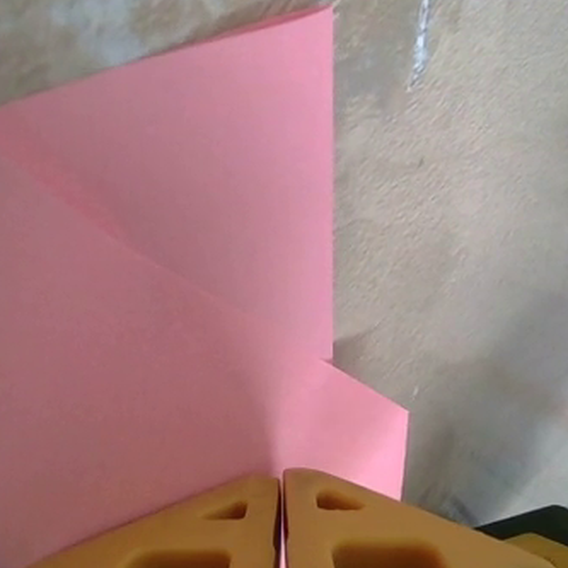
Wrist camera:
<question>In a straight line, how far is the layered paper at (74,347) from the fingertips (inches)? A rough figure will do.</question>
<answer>2 inches</answer>
